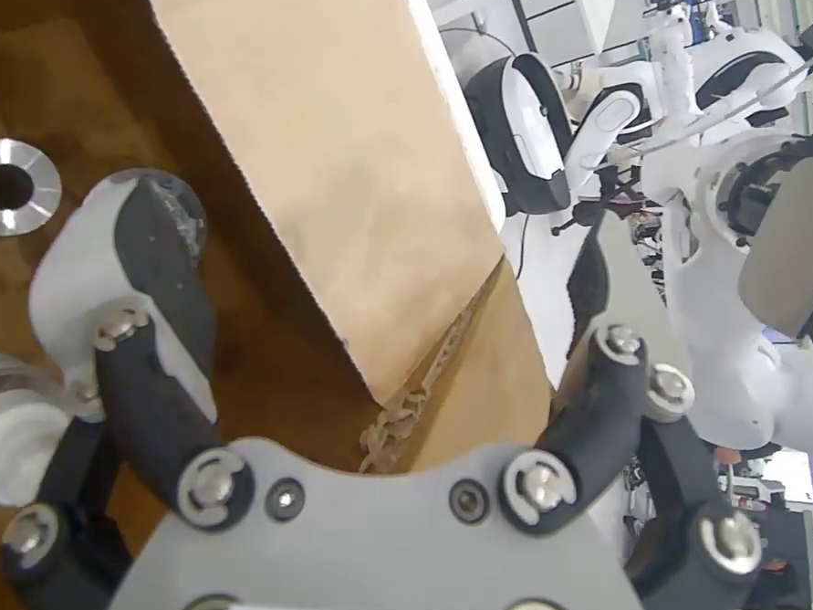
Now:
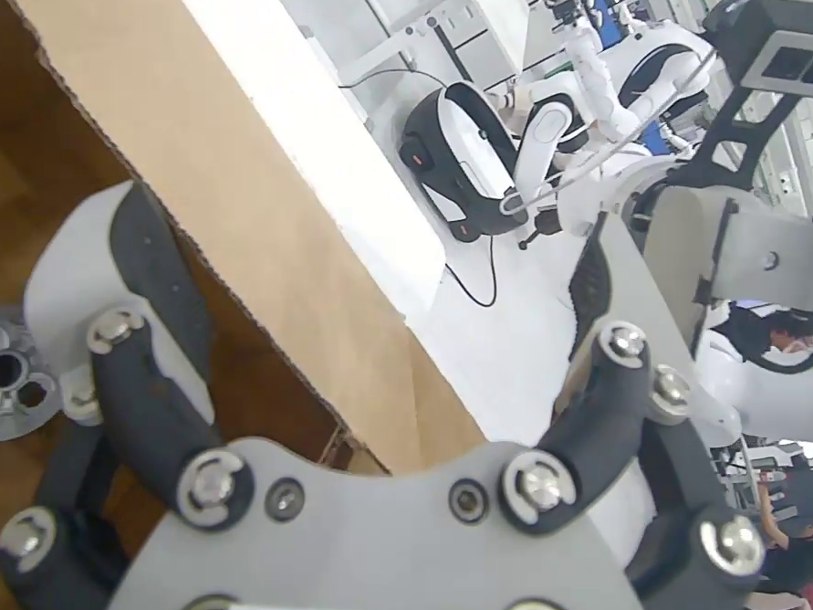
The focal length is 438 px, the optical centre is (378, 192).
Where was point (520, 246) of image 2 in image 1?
[553, 231]
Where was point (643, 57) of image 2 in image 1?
[730, 60]
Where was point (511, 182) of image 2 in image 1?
[561, 164]
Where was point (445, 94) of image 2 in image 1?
[513, 63]
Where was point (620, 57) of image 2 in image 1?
[704, 57]
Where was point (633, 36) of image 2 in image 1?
[724, 36]
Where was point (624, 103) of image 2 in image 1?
[701, 104]
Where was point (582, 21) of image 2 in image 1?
[677, 9]
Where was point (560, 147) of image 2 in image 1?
[620, 138]
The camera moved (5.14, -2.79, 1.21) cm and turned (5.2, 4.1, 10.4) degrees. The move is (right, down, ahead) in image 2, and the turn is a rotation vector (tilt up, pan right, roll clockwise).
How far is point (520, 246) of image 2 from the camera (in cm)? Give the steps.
Match in image 1: (553, 231)
Lens distortion: small
Without the rotation = (553, 231) rotated by (-5.2, -4.1, -10.4) degrees = (527, 241)
Shift in x = 527 - 520 = 7 px, too small to triangulate
Estimated depth ≈ 275.4 cm
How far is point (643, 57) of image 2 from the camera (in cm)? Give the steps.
Match in image 1: (730, 60)
Lens distortion: too large to triangulate
Estimated depth ≈ 154.1 cm
